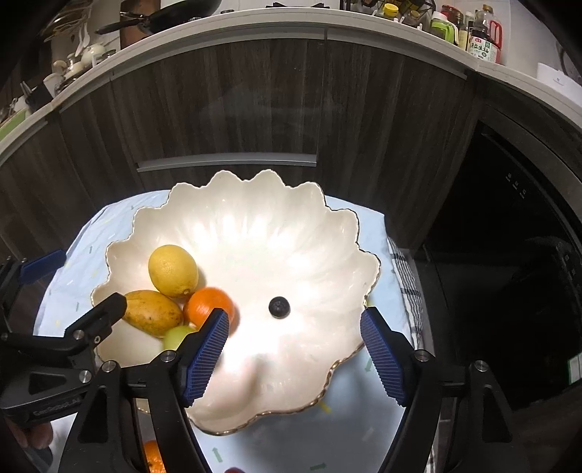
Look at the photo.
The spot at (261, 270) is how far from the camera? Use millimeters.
257 millimeters

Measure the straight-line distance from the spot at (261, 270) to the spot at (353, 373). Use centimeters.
15.1 centimeters

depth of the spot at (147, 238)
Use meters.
0.237 meters

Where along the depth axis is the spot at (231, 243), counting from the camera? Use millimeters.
280 millimeters

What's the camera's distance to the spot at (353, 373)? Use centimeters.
18.2 centimeters

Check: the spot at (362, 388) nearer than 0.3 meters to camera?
yes

